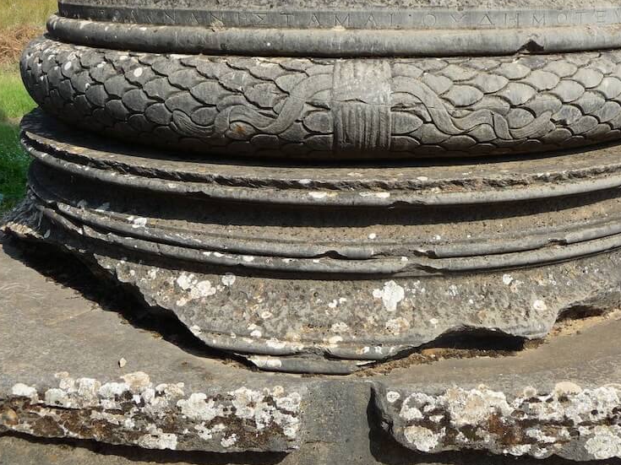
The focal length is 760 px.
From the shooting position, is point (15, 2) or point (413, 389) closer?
point (413, 389)

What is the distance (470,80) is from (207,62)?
63 centimetres

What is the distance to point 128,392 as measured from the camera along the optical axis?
1.75 m

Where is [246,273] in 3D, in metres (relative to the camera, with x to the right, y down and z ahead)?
(-0.16, 0.10, 1.88)

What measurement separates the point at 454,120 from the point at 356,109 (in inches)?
9.1

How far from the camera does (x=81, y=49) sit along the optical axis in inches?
82.1

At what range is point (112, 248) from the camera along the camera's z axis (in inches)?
79.4

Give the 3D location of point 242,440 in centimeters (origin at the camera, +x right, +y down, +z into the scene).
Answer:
(-15, 47, 174)

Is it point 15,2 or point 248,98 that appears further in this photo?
point 15,2

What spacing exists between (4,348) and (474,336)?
1.15 m

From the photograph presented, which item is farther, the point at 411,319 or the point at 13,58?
the point at 13,58

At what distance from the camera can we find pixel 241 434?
1739 millimetres

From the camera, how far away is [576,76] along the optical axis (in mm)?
1812

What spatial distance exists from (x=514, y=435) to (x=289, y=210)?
29.0 inches

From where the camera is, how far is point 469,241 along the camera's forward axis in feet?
6.00

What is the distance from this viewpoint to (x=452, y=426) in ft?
5.57

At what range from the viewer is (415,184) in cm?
176

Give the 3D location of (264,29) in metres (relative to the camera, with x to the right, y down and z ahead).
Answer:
(-0.11, -0.49, 1.82)

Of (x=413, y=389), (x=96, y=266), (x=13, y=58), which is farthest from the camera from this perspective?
(x=13, y=58)

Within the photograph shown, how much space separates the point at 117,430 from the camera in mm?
1774

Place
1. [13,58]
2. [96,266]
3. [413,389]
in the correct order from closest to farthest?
[413,389] → [96,266] → [13,58]

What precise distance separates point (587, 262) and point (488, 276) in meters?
0.30

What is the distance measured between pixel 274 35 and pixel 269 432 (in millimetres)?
921
